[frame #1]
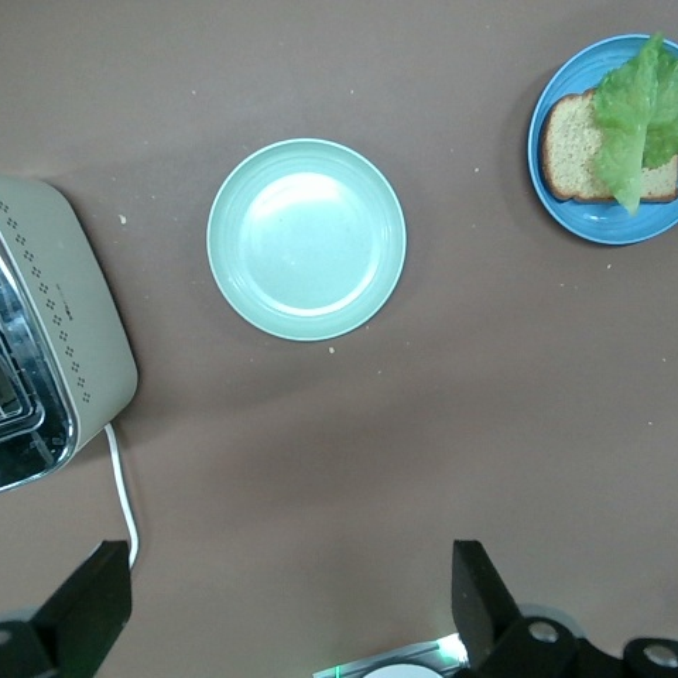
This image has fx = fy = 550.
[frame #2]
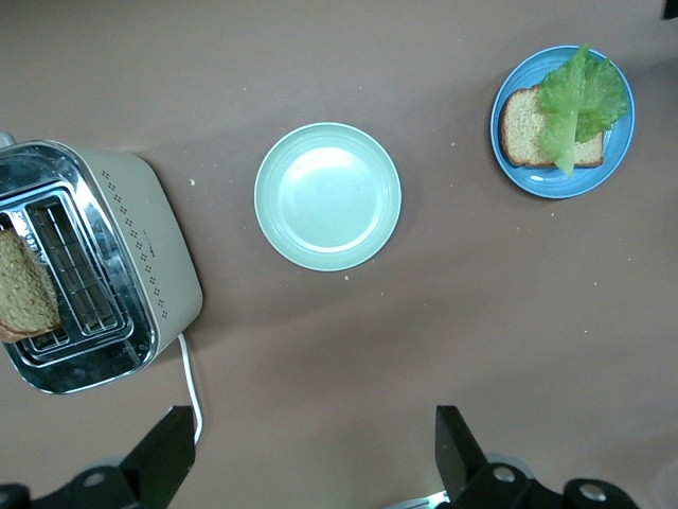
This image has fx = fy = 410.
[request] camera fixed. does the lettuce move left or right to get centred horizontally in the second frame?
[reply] Left
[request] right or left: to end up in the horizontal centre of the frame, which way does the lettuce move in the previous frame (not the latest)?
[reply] Left
